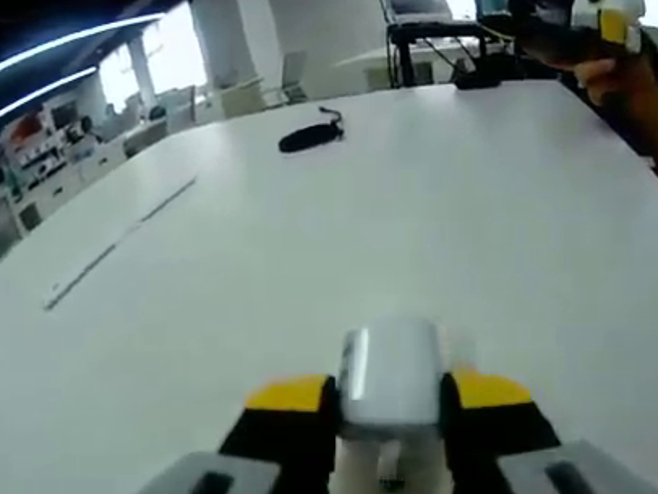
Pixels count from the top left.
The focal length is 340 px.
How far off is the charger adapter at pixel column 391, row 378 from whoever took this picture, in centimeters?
Somewhere near 10.2 centimeters.

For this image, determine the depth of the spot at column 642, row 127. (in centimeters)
I'd say 25.7 centimeters.

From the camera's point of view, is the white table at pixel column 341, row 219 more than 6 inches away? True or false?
True.

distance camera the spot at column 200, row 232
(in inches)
I'd estimate 12.9 inches.

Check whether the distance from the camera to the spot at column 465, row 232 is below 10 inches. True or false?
True.

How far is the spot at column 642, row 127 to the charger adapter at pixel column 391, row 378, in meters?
Close to 0.421 meters.

